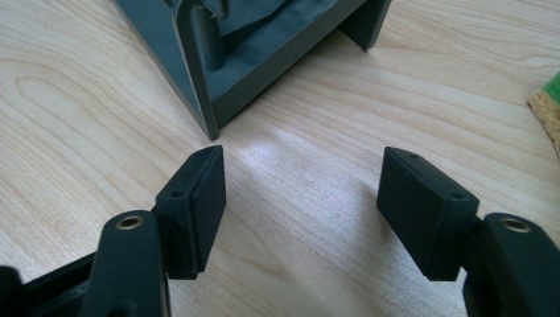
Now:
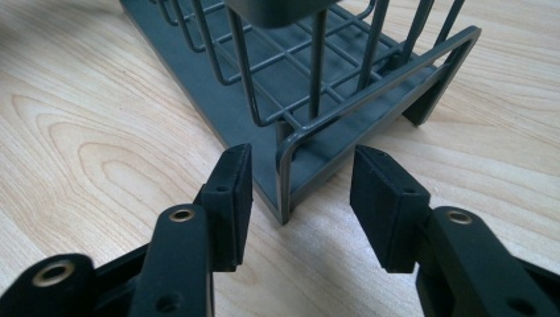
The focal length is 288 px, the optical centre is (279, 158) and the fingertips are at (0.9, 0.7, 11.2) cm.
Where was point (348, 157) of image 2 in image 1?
[280, 68]
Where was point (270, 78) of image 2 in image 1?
out of view
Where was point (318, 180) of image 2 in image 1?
[245, 87]
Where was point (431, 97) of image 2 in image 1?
[375, 15]
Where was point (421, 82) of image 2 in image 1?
out of view
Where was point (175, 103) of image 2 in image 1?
[108, 23]
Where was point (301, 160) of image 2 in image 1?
[230, 67]
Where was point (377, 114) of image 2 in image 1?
[312, 16]
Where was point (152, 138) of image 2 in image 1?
[78, 56]
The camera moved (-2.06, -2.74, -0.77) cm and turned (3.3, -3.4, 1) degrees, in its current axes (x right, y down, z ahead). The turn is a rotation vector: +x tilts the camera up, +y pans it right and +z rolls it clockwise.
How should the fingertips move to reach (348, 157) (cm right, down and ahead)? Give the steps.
In image 1: (280, 68)
Lens distortion: small
Without the rotation = (280, 68) rotated by (-3.3, 3.4, -1) degrees = (296, 86)
Disparity in y = 86 - 157 = -71 px
Pixels from centre = 86 - 158 = -72 px
Depth = (focal length · move down - pixels from centre · move ahead) / disparity = (288 · (-2.74) - (-72) · (-0.77)) / (-71) = (-789.12 - 55.44) / (-71) = -844.56 / (-71) = 11.9 cm
Right of the camera = (x - centre x) · depth / focal length = (348 - 279) · 11.9 / 288 = 2.9 cm
Down from the camera = (y - centre y) · depth / focal length = (157 - 158) · 11.9 / 288 = 0.0 cm
Offset = (right, down, depth) - fingertips = (2.9, 0.0, 11.9) - (0.9, 0.7, 11.2) = (2.0, -0.7, 0.7) cm
Between the fingers? maybe
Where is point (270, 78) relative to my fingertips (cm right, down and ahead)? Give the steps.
In image 1: out of view, so can't triangulate
Estimated depth ≈ 15.0 cm
Right of the camera = (x - centre x) · depth / focal length = (270 - 279) · 15.0 / 288 = -0.5 cm
Down from the camera = (y - centre y) · depth / focal length = (78 - 158) · 15.0 / 288 = -4.2 cm
Offset = (right, down, depth) - fingertips = (-0.5, -4.2, 15.0) - (0.9, 0.7, 11.2) = (-1.4, -4.9, 3.8) cm
Between the fingers? no
